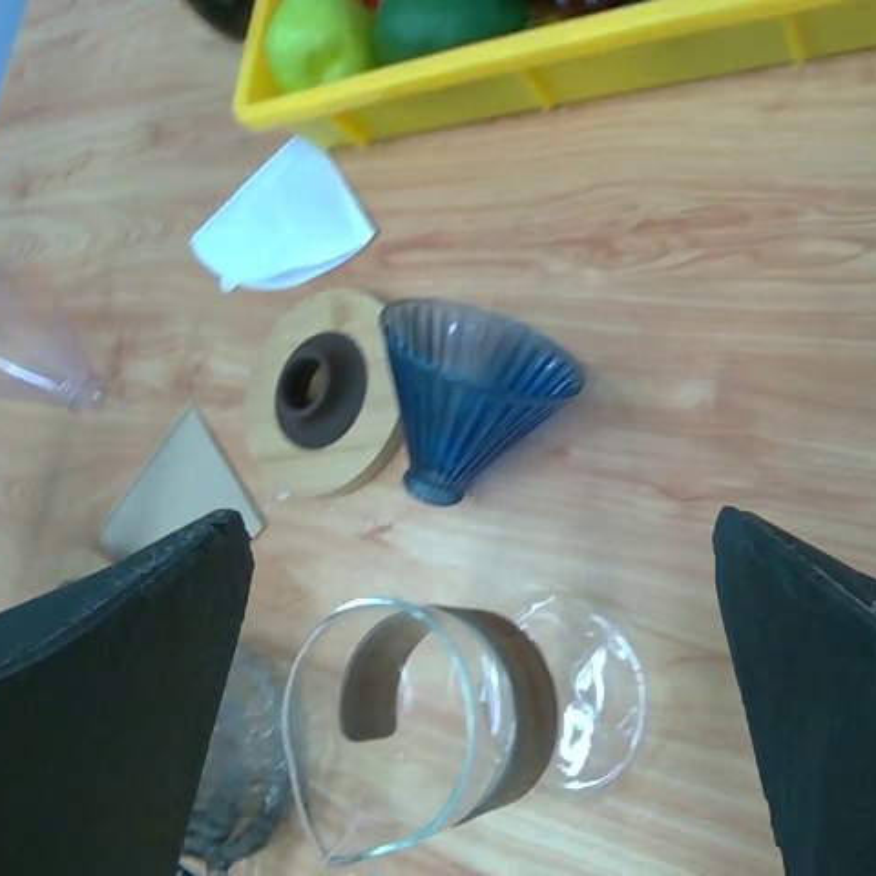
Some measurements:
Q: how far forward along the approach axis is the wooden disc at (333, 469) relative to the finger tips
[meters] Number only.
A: 0.176
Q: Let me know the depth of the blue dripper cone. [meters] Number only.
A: 0.347
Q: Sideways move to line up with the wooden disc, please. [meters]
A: left by 0.077
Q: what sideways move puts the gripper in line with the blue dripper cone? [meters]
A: right by 0.007
